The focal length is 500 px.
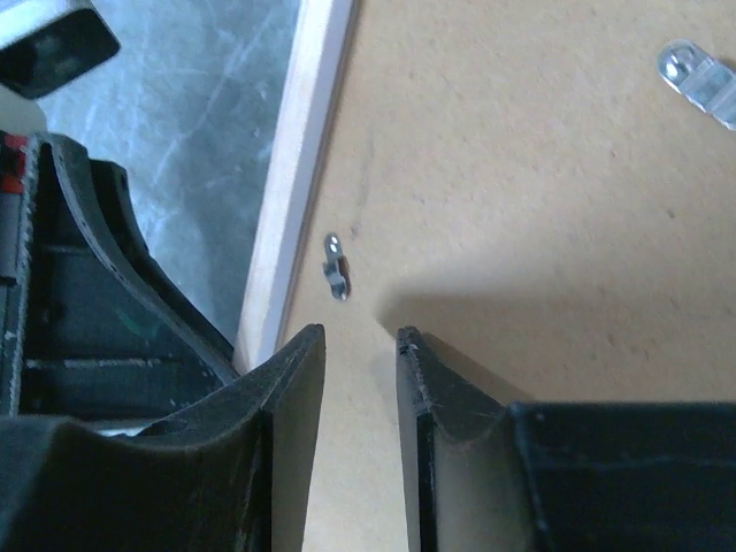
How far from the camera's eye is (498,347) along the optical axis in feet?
0.447

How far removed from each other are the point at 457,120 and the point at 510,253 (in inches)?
1.55

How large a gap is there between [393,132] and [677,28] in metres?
0.076

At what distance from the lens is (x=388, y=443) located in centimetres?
17.0

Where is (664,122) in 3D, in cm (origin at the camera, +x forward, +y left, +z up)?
(10.4, -6.3, 3.3)

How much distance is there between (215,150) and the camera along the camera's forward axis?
0.236 m

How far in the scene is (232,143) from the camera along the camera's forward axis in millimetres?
226

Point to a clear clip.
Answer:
(714,86)

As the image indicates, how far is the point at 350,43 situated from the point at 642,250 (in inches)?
4.23

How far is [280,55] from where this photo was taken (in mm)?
198

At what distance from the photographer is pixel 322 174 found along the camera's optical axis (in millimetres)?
174

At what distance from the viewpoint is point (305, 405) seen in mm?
113

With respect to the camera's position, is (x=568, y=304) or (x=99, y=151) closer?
(x=568, y=304)

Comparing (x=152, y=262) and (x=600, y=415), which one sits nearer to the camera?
(x=600, y=415)

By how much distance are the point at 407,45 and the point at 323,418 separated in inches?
5.23

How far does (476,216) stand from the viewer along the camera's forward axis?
0.136m

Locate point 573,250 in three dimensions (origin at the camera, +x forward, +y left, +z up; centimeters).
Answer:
(11.9, -5.0, 0.6)

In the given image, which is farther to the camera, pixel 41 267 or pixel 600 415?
pixel 41 267
